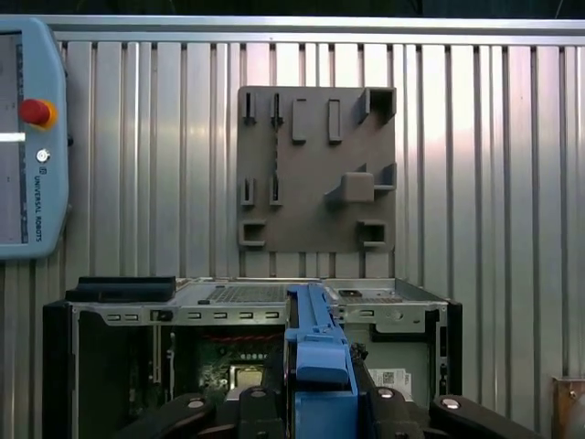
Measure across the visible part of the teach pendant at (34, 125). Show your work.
True size ~ 29.0 cm
Edges: (34, 18), (34, 258)
Size in pixels = 258 - 18 = 240 px
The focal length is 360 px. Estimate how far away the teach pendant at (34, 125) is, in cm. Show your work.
Depth = focal length * true size / size in pixels = 360 * 29.0 / 240 = 43.5 cm
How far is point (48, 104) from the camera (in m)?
0.431
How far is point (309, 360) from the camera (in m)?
0.122
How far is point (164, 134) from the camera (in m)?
0.477
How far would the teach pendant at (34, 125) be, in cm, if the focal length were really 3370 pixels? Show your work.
Depth = focal length * true size / size in pixels = 3370 * 29.0 / 240 = 407.2 cm
